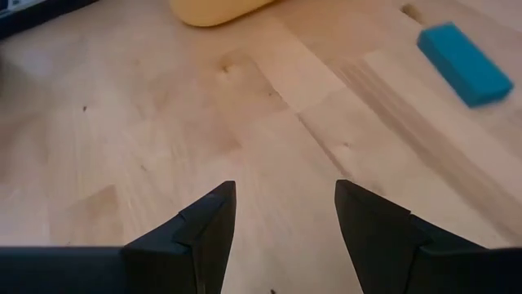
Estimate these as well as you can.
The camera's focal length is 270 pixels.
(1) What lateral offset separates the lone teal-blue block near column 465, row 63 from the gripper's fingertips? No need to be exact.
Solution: 13 cm right
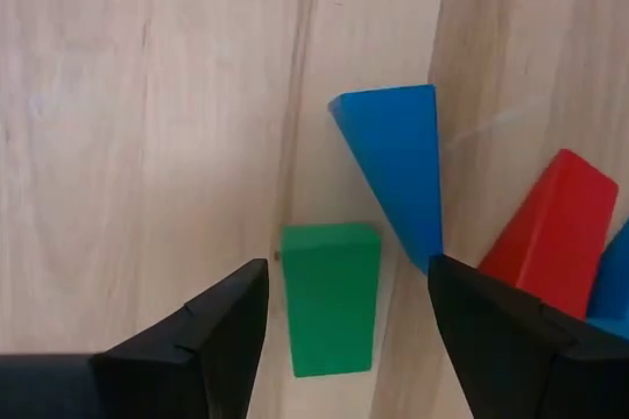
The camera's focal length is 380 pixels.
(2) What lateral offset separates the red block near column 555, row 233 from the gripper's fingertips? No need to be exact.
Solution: 7 cm right
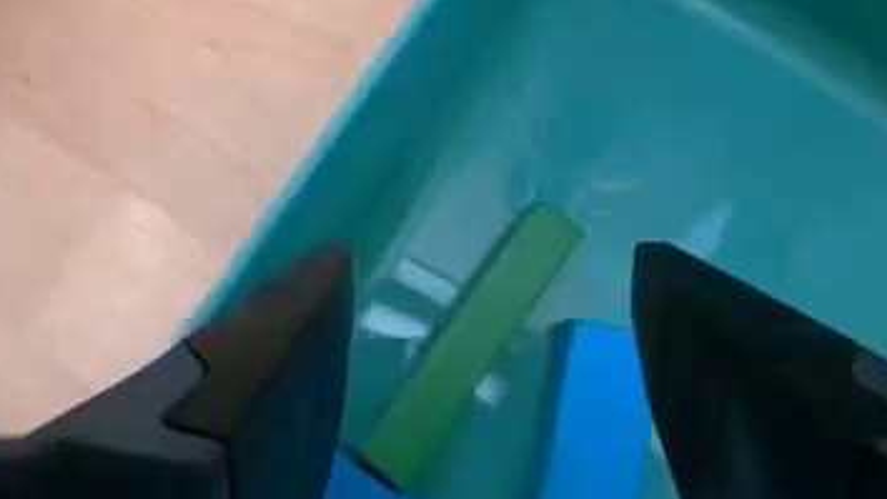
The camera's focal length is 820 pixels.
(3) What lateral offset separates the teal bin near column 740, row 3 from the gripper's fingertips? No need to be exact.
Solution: 9 cm right
